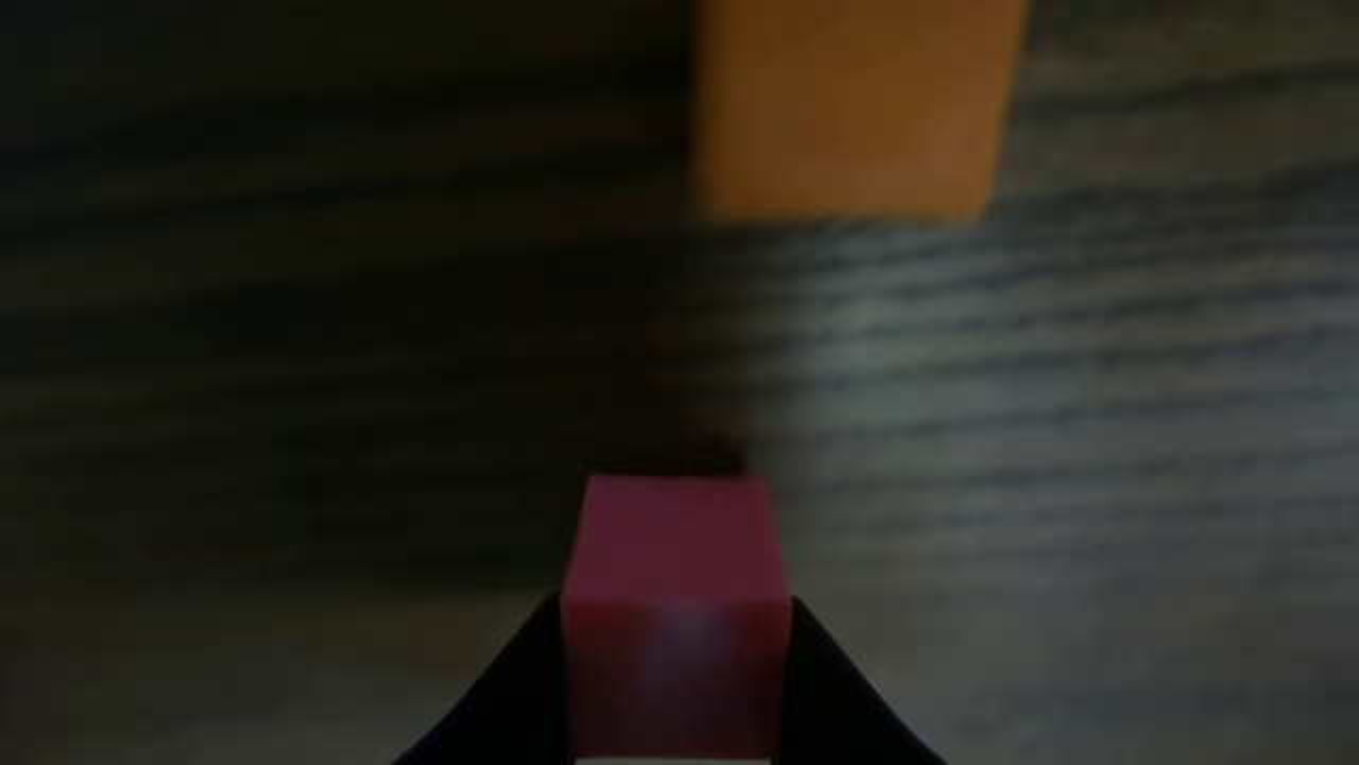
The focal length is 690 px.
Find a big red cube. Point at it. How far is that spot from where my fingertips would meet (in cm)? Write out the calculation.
Where the fingertips would meet: at (666, 639), depth ≈ 9.6 cm
Big red cube: at (676, 604), depth ≈ 7.6 cm
Forward = object depth - fingertip depth = 7.6 - 9.6 = -2.0 cm
Right of the fingertips ≈ 0.1 cm
Down from the fingertips ≈ -1.1 cm
Total distance = √(forward² + right² + down²) = √((-2.0)² + 0.1² + (-1.1)²) = 2.3 cm
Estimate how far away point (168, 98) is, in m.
0.081
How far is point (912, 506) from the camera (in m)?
0.109
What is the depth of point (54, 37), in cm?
7.8
